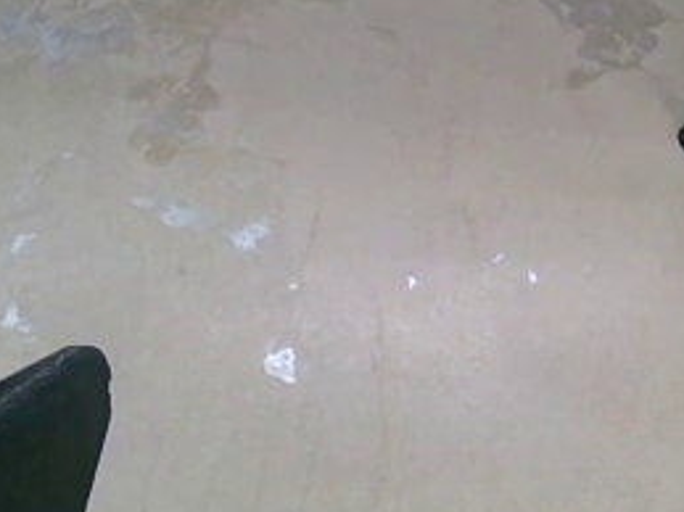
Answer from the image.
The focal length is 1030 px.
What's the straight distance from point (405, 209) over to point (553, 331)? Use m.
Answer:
0.104
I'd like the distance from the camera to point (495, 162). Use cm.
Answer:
59.2
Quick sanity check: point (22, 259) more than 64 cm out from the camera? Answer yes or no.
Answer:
no
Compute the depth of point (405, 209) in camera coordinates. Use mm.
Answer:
562
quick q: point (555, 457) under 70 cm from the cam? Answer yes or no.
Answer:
yes
